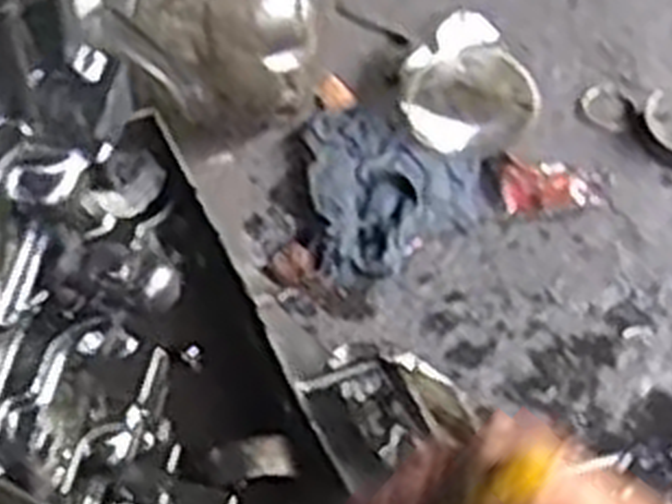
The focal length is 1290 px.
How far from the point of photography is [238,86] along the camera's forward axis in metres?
0.910

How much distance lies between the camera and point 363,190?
954mm

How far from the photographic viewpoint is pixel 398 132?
3.286 feet

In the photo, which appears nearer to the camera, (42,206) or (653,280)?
(42,206)

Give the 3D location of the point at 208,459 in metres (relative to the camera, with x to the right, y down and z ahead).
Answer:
(-0.084, 0.137, 0.851)

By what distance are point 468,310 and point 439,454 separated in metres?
0.417

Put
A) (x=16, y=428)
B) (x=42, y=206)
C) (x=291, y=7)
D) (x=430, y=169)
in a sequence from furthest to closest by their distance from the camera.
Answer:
(x=430, y=169)
(x=291, y=7)
(x=16, y=428)
(x=42, y=206)

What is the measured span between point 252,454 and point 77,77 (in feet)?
1.250

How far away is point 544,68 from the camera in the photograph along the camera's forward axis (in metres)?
1.063

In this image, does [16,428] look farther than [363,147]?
No

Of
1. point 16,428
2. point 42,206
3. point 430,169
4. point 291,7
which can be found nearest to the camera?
point 42,206

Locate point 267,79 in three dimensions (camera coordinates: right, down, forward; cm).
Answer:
(-4.8, -12.1, 90.8)

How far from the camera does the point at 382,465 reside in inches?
32.41

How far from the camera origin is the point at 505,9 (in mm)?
1102

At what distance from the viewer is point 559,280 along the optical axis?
3.108 feet

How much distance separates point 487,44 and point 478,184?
120 millimetres

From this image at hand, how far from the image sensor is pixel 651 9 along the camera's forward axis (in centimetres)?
112.3

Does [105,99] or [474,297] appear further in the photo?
[474,297]

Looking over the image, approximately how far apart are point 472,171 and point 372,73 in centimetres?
12.8

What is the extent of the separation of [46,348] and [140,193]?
446mm

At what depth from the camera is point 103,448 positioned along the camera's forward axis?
632 mm

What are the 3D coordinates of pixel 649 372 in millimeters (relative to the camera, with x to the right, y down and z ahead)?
(218, 83, 911)

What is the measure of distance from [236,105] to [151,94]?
0.064 m
